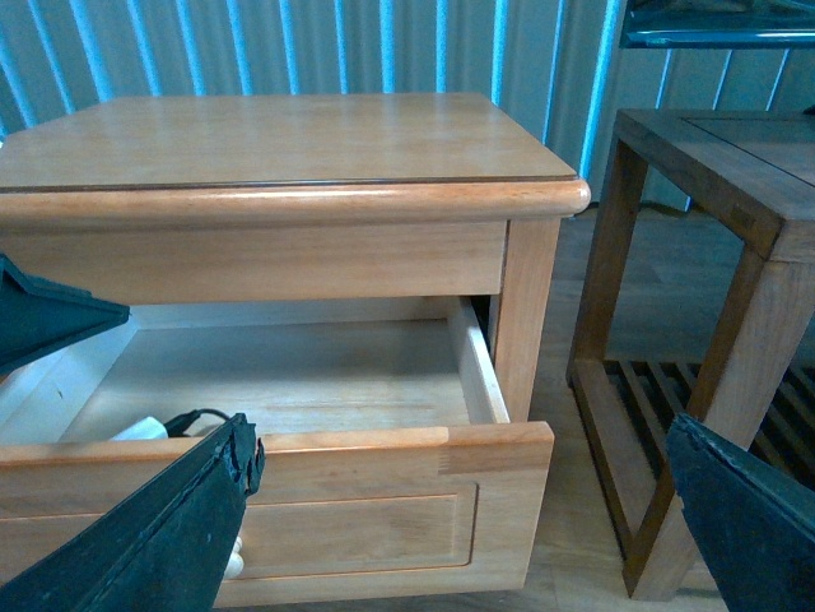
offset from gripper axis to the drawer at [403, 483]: left 0.011 m / down 0.155 m
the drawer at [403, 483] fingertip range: 0.197 m
